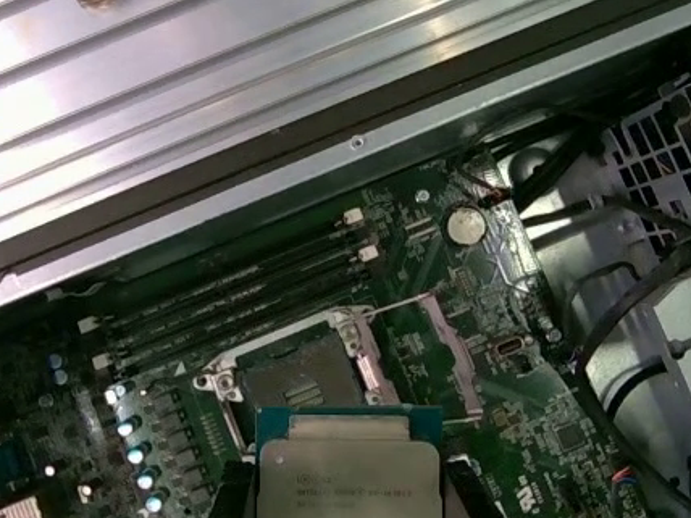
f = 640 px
Depth estimate for the spot at pixel column 12, row 357, please. (Unit: cm) Answer in a sentence.
Answer:
I'd estimate 33.4 cm.
Which sits further from the lens, the spot at pixel column 459, row 120 or the spot at pixel column 486, row 196? Tell me briefly.
Answer:
Looks like the spot at pixel column 486, row 196.
Estimate the camera's range to the spot at pixel column 640, row 342. (Unit: cm) Answer in a sentence.
Answer:
The camera is 36.1 cm from the spot at pixel column 640, row 342.
Does the spot at pixel column 281, row 278 lie beyond 17 cm of the camera? True or false?
Answer:
true
